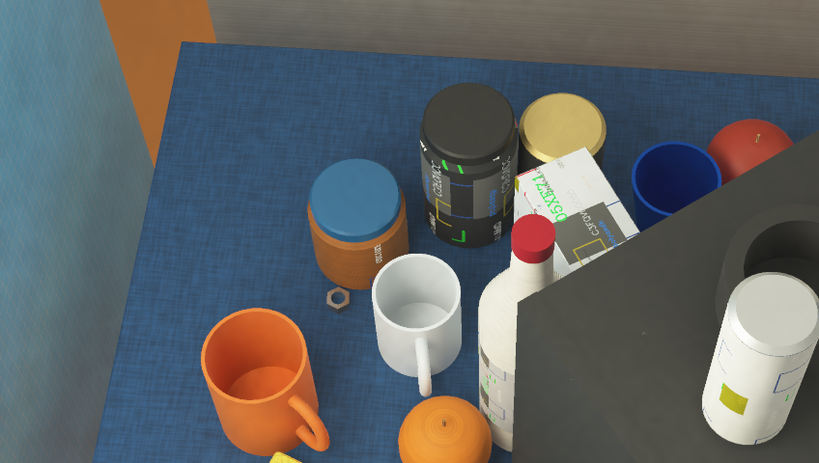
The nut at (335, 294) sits 1.4 m from the camera.
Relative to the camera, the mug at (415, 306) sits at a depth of 1.4 m.
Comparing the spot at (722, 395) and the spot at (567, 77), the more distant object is the spot at (567, 77).
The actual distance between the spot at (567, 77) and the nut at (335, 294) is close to 0.3 m.
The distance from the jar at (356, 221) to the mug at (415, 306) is 0.1 m.
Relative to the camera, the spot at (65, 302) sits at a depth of 1.5 m.
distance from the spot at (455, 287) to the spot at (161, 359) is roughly 0.3 m
